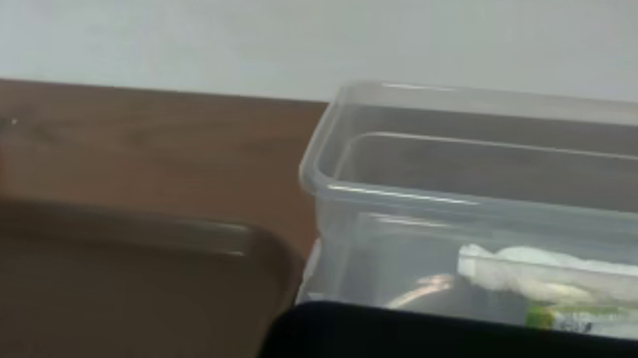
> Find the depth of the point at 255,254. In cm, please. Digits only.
40.6
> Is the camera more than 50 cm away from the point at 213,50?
yes
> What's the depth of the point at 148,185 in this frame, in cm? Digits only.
49.2
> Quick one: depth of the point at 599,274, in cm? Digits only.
31.1
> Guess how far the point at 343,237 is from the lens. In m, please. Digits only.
0.303
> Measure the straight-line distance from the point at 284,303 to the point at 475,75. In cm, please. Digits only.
33.4
